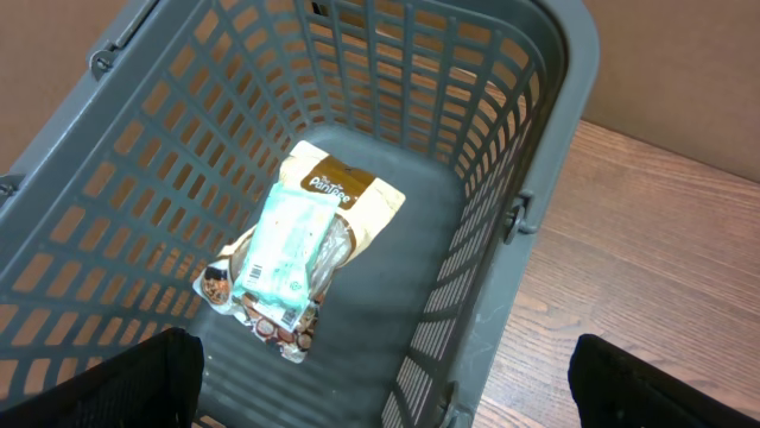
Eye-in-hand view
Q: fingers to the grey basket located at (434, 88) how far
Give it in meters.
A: around 0.308 m
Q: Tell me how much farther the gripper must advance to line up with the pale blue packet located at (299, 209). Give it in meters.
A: around 0.309 m
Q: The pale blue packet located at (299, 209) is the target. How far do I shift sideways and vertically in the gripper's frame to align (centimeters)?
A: 8.9 cm left / 10.8 cm down
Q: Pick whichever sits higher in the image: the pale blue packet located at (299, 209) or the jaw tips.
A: the pale blue packet located at (299, 209)
